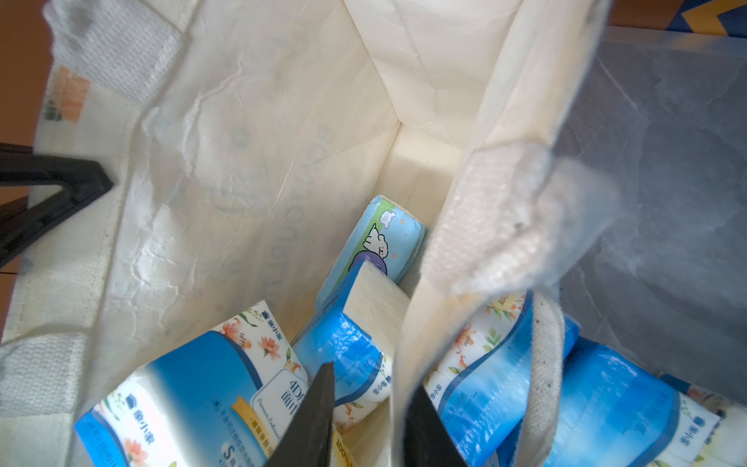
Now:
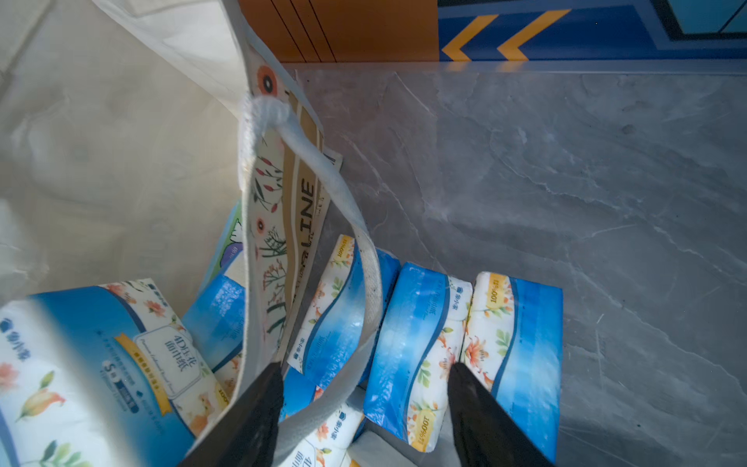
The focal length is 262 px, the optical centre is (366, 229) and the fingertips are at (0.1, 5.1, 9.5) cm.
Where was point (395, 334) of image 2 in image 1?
[572, 433]
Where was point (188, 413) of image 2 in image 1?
out of view
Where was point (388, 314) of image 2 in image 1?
[562, 401]
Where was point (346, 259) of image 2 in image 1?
[510, 310]
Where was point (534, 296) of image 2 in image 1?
out of view
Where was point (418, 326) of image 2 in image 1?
[612, 438]
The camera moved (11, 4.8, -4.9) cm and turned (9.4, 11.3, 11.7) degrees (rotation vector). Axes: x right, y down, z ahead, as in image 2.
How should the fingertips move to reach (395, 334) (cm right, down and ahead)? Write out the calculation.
In image 1: (572, 433)
Lens distortion: small
Without the rotation = (572, 433) rotated by (-9.4, -11.3, -11.7) degrees = (557, 431)
Shift in x = 557 - 395 = 162 px
Pixels from centre = 557 - 366 = 191 px
Depth = (focal length * move right - pixels from centre * move ahead) / shift = (262 * 11 - 191 * (-4.9)) / 162 = (2882 - (-935.9)) / 162 = 3817.9 / 162 = 23.6 cm
Right of the camera ~ 2.7 cm
Down from the camera ~ 8.8 cm
From the fingertips = (right, down, depth) - fingertips = (2.7, 8.8, 23.6) - (0.1, 5.1, 9.5) = (2.6, 3.7, 14.1) cm
Would the fingertips close on that exact spot? no
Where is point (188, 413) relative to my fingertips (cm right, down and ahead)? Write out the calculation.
In image 1: out of view, so can't triangulate
Depth ~ 16.9 cm
Right of the camera ~ -11.5 cm
Down from the camera ~ 11.1 cm
From the fingertips = (right, down, depth) - fingertips = (-11.5, 11.1, 16.9) - (0.1, 5.1, 9.5) = (-11.6, 6.0, 7.4) cm
Would the fingertips close on that exact spot? no
